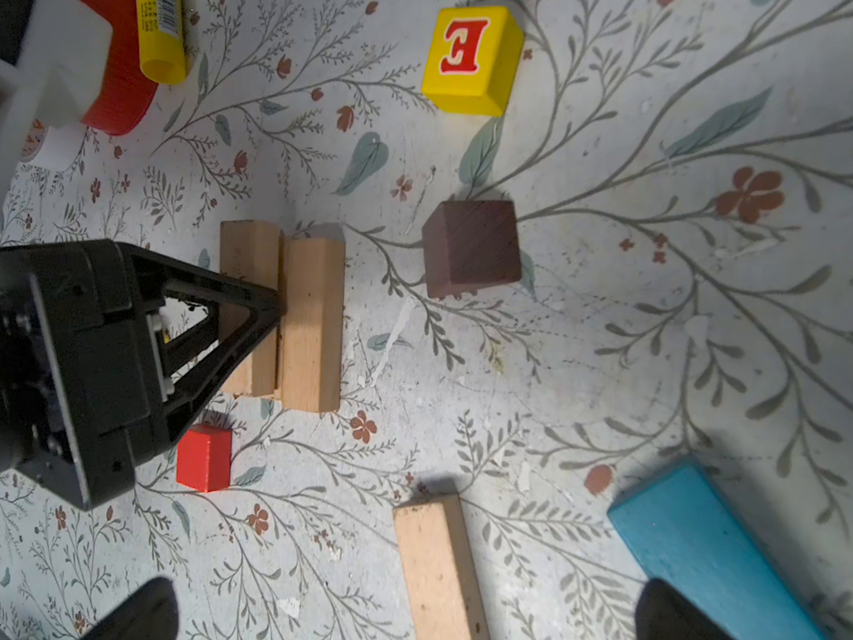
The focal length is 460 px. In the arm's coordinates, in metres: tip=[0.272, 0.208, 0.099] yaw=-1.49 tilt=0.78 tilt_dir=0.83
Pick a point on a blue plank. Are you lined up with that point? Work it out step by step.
Blue plank: at (728, 581)
Going straight down, the gripper lands at: (539, 503)
Offset right in the picture ≈ 0.056 m
Offset up in the picture ≈ -0.009 m
Picture right, in the arm's axes = (cos(yaw), sin(yaw)) = (cos(-1.49), sin(-1.49)) = (0.081, -0.997)
Picture up, in the arm's axes = (-sin(yaw), cos(yaw)) = (0.997, 0.081)
Move = offset right × picture right + offset up × picture up = 0.056 × (0.081, -0.997) + (-0.009) × (0.997, 0.081) = (-0.004, -0.057) m
Target = tip + move = (0.272, 0.208) + (-0.004, -0.057) = (0.268, 0.151) m
Distance to move = √((-0.004)² + (-0.057)²) = 0.057 m
Lined up (within 0.02 m)? 0.057 ≥ 0.02, so no
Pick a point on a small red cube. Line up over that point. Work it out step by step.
Small red cube: at (202, 458)
Going straight down, the gripper lands at: (539, 503)
Offset right in the picture ≈ -0.179 m
Offset up in the picture ≈ 0.002 m
Picture right, in the arm's axes = (cos(yaw), sin(yaw)) = (cos(-1.49), sin(-1.49)) = (0.081, -0.997)
Picture up, in the arm's axes = (-sin(yaw), cos(yaw)) = (0.997, 0.081)
Move = offset right × picture right + offset up × picture up = -0.179 × (0.081, -0.997) + 0.002 × (0.997, 0.081) = (-0.013, 0.179) m
Target = tip + move = (0.272, 0.208) + (-0.013, 0.179) = (0.259, 0.387) m
Distance to move = √((-0.013)² + 0.179²) = 0.179 m
Lined up already (within 0.02 m)? 0.179 ≥ 0.02, so no
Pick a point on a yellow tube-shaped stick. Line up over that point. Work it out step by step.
Yellow tube-shaped stick: at (160, 8)
Going straight down, the gripper lands at: (539, 503)
Offset right in the picture ≈ -0.212 m
Offset up in the picture ≈ 0.251 m
Picture right, in the arm's axes = (cos(yaw), sin(yaw)) = (cos(-1.49), sin(-1.49)) = (0.081, -0.997)
Picture up, in the arm's axes = (-sin(yaw), cos(yaw)) = (0.997, 0.081)
Move = offset right × picture right + offset up × picture up = -0.212 × (0.081, -0.997) + 0.251 × (0.997, 0.081) = (0.233, 0.232) m
Target = tip + move = (0.272, 0.208) + (0.233, 0.232) = (0.505, 0.440) m
Distance to move = √(0.233² + 0.232²) = 0.329 m
Lined up already (within 0.02 m)? 0.329 ≥ 0.02, so no
